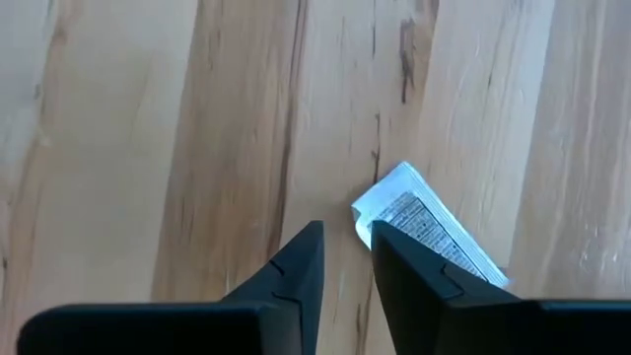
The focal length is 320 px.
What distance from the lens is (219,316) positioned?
0.114 ft

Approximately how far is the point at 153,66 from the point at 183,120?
0.072ft

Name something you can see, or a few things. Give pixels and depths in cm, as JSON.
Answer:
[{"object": "small flat white-and-grey printed packet", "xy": [425, 226], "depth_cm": 11.3}]

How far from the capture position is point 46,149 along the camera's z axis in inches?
4.37

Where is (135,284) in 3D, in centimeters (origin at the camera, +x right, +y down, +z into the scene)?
(-6.6, 3.8, 11.3)

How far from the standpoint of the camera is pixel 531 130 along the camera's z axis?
11.8 centimetres

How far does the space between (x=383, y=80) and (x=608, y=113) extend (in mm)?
87

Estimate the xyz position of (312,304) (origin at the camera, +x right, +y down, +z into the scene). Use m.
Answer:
(-0.002, 0.029, 0.074)

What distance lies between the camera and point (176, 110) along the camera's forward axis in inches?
4.44

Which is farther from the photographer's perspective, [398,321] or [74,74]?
[74,74]

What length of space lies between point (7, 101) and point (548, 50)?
0.640ft

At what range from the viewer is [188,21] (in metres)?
0.113

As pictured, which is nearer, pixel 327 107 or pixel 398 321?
pixel 398 321

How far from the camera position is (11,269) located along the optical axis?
111mm

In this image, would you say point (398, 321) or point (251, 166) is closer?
point (398, 321)

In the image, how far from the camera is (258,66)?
0.373 ft

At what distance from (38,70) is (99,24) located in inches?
1.04

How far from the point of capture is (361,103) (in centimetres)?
11.5
